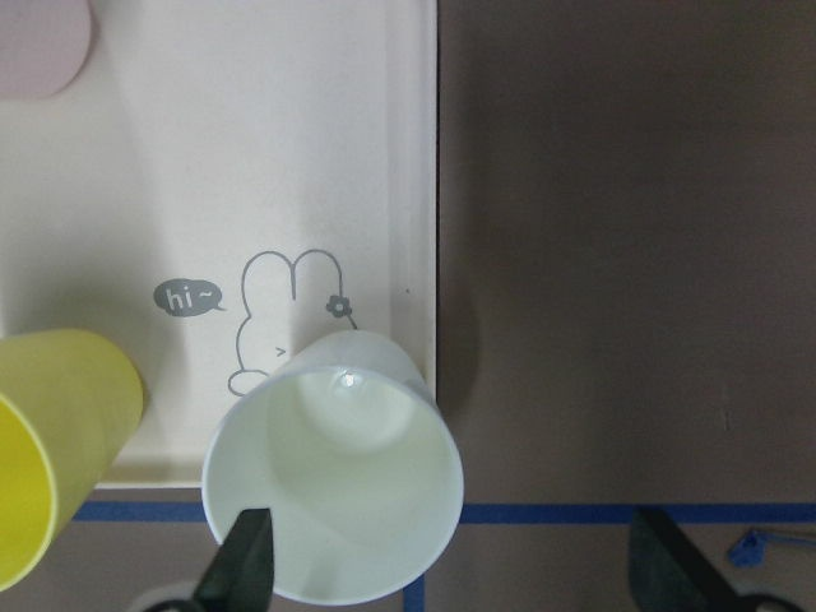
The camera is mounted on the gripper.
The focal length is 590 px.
[INFO] L/R offset to the cup at (341,445): 4 cm left.
[INFO] TCP to the cup at (341,445) along tool axis: 10 cm.
